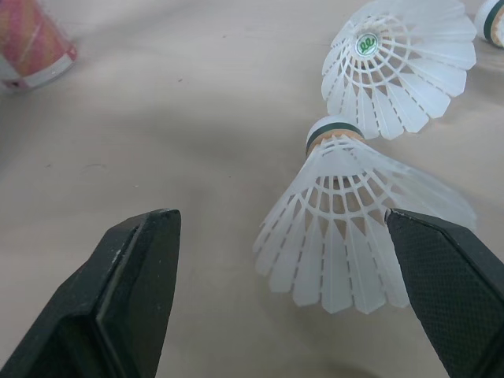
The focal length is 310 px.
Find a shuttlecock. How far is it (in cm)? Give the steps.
Pixel: (393, 66)
Edges: (322, 69), (468, 69)
Apparent size = 468 - 322 = 146 px
True size ≈ 7.4 cm
Depth = focal length * true size / apparent size = 310 * 7.4 / 146 = 15.7 cm
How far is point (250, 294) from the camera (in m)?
0.113
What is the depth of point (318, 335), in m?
0.098
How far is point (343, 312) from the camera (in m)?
0.102
